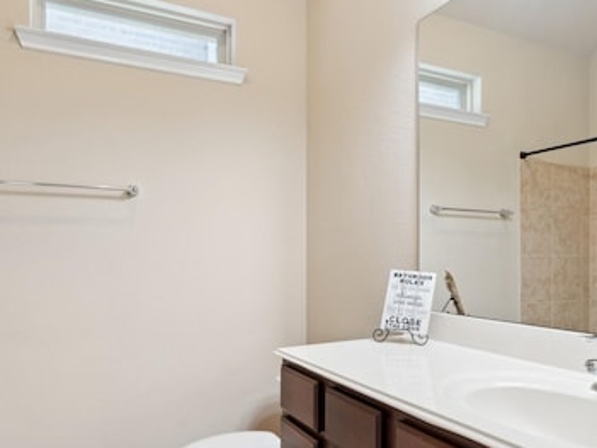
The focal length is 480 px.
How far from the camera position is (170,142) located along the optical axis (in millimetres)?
2216

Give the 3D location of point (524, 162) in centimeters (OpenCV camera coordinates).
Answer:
(65, -17, 135)

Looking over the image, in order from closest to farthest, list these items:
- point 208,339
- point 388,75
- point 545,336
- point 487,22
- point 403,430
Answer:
point 403,430
point 545,336
point 487,22
point 388,75
point 208,339

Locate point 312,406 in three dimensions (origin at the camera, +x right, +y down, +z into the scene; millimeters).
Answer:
(39, 495, 1245)

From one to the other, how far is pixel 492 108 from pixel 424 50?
0.37 m

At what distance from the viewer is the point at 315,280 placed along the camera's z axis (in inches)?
92.3

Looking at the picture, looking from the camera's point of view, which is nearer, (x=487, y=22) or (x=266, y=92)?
(x=487, y=22)

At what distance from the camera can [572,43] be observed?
1264mm

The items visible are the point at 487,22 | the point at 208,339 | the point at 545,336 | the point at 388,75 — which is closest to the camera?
the point at 545,336

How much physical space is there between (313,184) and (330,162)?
19cm

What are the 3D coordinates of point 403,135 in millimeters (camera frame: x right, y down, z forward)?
(393, -318, 1761)

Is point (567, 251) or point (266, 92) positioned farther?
point (266, 92)

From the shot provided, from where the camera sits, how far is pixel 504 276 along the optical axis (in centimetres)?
139

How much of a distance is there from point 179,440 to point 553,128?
195 cm

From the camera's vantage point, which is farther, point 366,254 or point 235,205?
point 235,205

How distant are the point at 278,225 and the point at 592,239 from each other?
4.95ft

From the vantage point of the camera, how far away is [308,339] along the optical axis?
240 cm

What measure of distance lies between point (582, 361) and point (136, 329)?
5.66ft

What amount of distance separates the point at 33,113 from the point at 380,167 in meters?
1.39

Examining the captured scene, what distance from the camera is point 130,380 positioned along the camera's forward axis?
6.79 feet

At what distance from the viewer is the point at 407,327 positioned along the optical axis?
5.10ft

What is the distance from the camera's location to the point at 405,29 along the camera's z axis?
1.78 meters

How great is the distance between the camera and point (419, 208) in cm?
167
